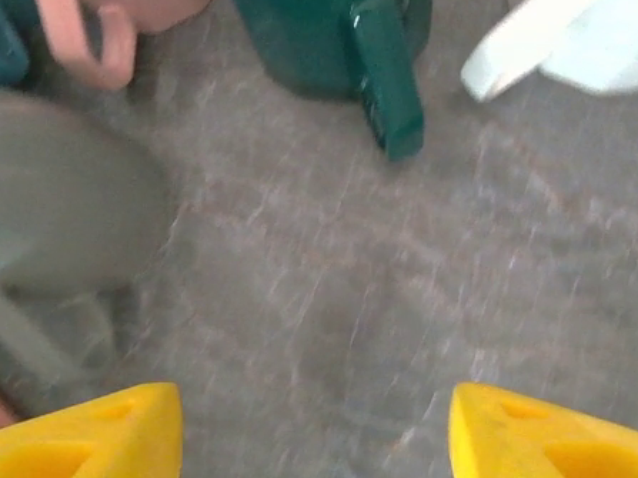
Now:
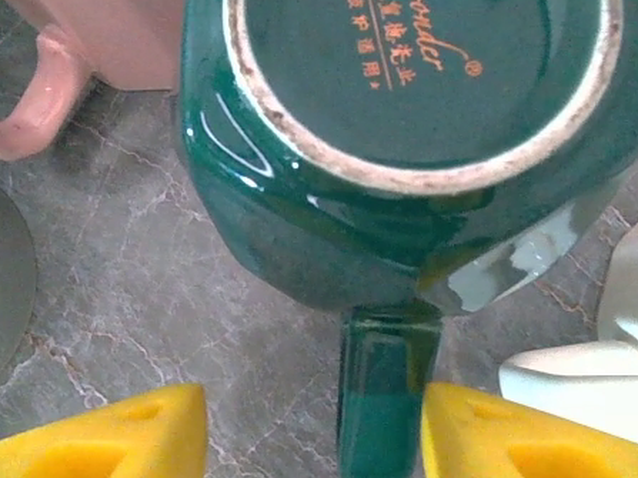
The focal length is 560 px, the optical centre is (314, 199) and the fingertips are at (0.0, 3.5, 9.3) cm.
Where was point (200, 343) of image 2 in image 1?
[278, 159]
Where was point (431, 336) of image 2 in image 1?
[393, 3]
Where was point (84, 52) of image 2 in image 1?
[131, 8]
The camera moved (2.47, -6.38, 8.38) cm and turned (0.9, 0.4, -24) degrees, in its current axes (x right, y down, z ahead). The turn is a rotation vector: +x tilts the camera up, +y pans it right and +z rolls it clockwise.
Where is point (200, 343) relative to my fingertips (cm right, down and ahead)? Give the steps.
Same point in image 1: (278, 159)
Lens distortion: small
With the camera's turn undone = (278, 159) rotated by (-0.9, -0.4, 24) degrees = (292, 156)
Shift in y = 156 - 343 = -187 px
Pixels from centre = 156 - 199 = -43 px
Depth = (focal length * move down - pixels from centre * move ahead) / shift = (560 * (-6.38) - (-43) * 8.38) / (-187) = (-3572.8 - (-360.34)) / (-187) = -3212.46 / (-187) = 17.2 cm
Right of the camera = (x - centre x) * depth / focal length = (200 - 314) * 17.2 / 560 = -3.5 cm
Down from the camera = (y - centre y) * depth / focal length = (343 - 199) * 17.2 / 560 = 4.4 cm
Offset = (right, down, depth) - fingertips = (-3.5, 4.4, 17.2) - (0.0, 3.5, 9.3) = (-3.5, 0.9, 7.9) cm
Would the fingertips close on that exact spot? no
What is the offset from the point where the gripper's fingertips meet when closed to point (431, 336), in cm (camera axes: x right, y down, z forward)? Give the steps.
Same point in image 1: (393, 3)
Lens distortion: small
With the camera's turn undone = (393, 3) rotated by (-0.9, -0.4, 24) degrees = (459, 61)
Shift in y = 61 - 336 = -275 px
Pixels from centre = 61 - 199 = -138 px
Depth = (focal length * move down - pixels from centre * move ahead) / shift = (560 * (-6.38) - (-138) * 8.38) / (-275) = (-3572.8 - (-1156.44)) / (-275) = -2416.36 / (-275) = 8.8 cm
Right of the camera = (x - centre x) * depth / focal length = (431 - 314) * 8.8 / 560 = 1.8 cm
Down from the camera = (y - centre y) * depth / focal length = (336 - 199) * 8.8 / 560 = 2.2 cm
Offset = (right, down, depth) - fingertips = (1.8, 2.2, 8.8) - (0.0, 3.5, 9.3) = (1.8, -1.3, -0.5) cm
Would the fingertips close on that exact spot? maybe
